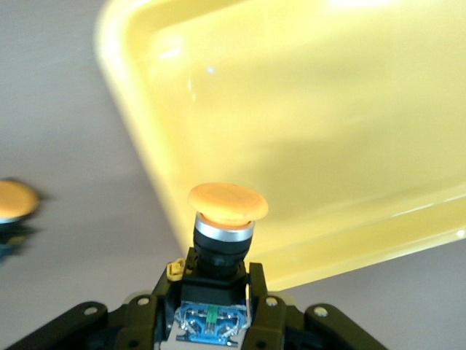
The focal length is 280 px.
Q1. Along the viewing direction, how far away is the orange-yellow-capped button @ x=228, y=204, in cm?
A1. 13.4 cm

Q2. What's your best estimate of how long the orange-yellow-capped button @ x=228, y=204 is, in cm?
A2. 3.9 cm

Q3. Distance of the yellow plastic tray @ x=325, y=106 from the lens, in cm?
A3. 23.3 cm

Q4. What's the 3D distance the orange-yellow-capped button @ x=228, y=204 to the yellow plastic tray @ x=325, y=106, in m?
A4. 0.145 m

